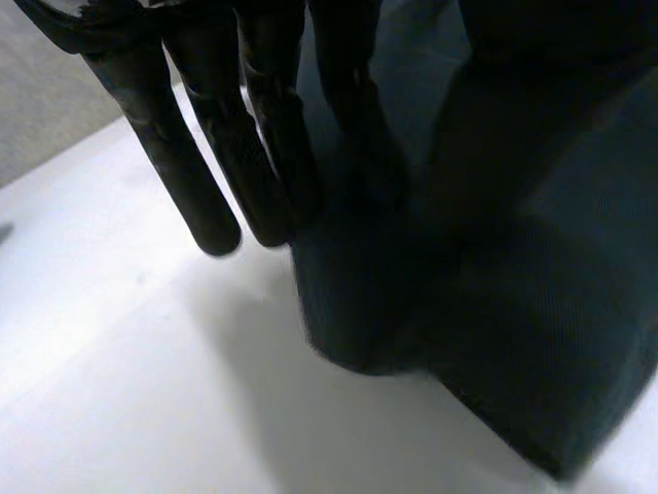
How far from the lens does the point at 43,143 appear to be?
60.3 centimetres

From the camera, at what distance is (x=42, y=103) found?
58.6cm

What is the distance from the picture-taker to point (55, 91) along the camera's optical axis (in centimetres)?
59.0

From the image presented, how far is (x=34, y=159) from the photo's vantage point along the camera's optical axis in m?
0.60

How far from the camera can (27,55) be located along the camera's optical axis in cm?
56.0

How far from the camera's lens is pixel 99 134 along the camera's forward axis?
607mm

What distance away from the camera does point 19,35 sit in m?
0.55

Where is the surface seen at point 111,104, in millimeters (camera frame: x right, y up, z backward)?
(-347, 232, -636)

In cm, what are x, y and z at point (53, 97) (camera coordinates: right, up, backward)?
(-40.8, 22.7, -59.2)

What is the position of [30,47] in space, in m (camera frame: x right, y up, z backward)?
(-0.418, 0.283, -0.559)

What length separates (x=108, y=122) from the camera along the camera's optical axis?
2.107 feet

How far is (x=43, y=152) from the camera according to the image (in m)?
0.61
